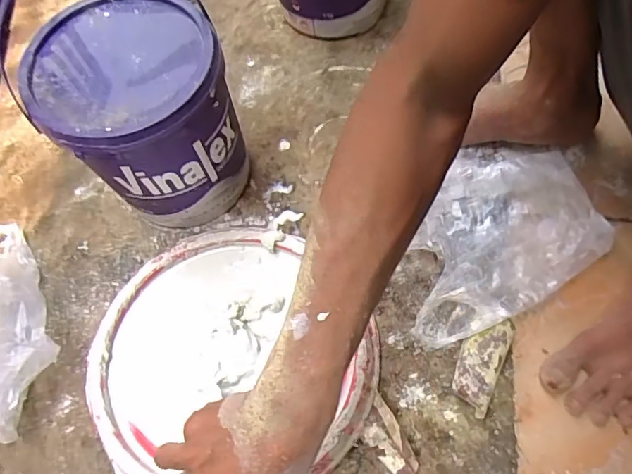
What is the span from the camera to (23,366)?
491 mm

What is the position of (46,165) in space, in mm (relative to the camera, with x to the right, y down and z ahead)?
(-363, -92, 696)

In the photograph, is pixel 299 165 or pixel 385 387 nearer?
pixel 385 387

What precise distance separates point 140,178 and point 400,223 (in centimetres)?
29.2

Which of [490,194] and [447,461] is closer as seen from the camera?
[447,461]

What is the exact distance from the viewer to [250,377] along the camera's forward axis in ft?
1.580

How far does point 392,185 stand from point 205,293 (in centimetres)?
30.2

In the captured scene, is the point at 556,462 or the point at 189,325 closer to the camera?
the point at 556,462

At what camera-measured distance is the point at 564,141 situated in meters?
0.593

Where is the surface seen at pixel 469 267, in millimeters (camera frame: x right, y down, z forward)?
(166, 33, 503)

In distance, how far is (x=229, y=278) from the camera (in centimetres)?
56.5

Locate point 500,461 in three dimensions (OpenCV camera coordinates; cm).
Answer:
(18.7, 22.8, 45.3)

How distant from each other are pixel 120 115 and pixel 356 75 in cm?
35.1

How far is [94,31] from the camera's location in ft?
1.708

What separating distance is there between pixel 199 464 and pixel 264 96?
0.503 m

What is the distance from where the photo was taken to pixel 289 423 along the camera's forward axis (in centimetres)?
33.1

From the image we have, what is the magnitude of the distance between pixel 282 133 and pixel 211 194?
15.3 centimetres

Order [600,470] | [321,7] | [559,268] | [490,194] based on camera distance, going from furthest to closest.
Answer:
1. [321,7]
2. [490,194]
3. [559,268]
4. [600,470]

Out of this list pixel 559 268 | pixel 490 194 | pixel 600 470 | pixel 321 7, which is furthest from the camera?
pixel 321 7

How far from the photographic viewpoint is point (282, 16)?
76.1cm

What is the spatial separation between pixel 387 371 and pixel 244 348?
0.511ft

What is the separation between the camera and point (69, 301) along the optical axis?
1.933 ft

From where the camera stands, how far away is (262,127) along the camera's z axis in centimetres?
67.0
